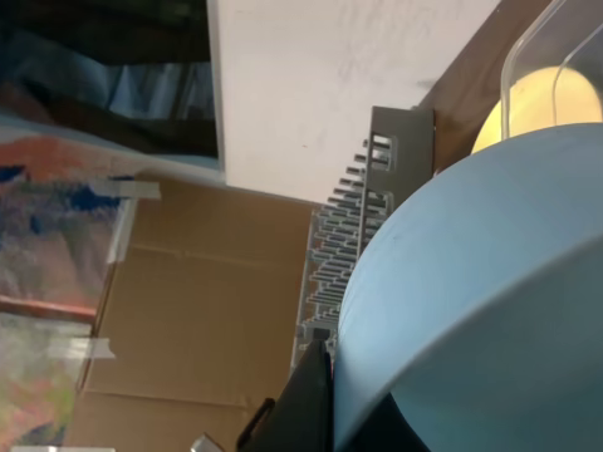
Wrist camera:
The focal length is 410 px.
(1) Depth reading at the surface at (78,236)?
[1] 5.4 in
[2] 44.5 in
[3] 10.8 in
[4] 22.0 in
Solution: 2
(2) Is the separation between the surface at (130,401) and the camera under 70 in?
[1] Yes
[2] No
Solution: 1
(3) Find the real distance, not the image one, between the surface at (130,401) and the surface at (70,359).
[1] 7.1 in
[2] 3.3 in
[3] 15.4 in
[4] 1.5 in
Solution: 1
(4) camera to the surface at (70,359) distance pls
[1] 68.1 in
[2] 41.8 in
[3] 110.9 in
[4] 25.7 in
Solution: 2
(5) Distance of the surface at (535,87) from the lens?
[1] 17.6 in
[2] 9.8 in
Solution: 2
(6) The surface at (89,314) is how far from the camera?
[1] 43.0 in
[2] 25.3 in
[3] 72.9 in
Solution: 1
(7) distance from camera to the surface at (97,407)?
[1] 41.1 in
[2] 29.2 in
[3] 20.7 in
Solution: 1
